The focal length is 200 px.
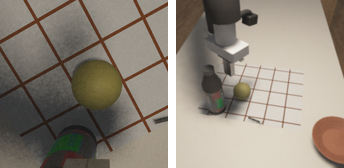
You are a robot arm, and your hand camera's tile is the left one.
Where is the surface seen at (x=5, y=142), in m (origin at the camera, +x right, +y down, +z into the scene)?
(-0.104, 0.078, 0.276)

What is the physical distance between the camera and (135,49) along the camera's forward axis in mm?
240

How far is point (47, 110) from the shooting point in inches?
10.36

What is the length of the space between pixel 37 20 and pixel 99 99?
4.96 inches

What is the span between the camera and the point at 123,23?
237 millimetres

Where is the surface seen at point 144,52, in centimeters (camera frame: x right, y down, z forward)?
(7.5, -3.9, 23.9)

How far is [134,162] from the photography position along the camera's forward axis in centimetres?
26.3

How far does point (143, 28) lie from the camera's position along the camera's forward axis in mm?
235

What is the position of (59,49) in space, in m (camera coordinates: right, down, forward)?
(-0.029, -0.043, 0.249)

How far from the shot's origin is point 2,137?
10.85 inches

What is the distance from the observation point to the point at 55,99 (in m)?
0.260

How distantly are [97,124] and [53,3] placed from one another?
6.28 inches

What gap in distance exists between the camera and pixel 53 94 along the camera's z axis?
25.9 cm

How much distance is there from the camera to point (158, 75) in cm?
24.1
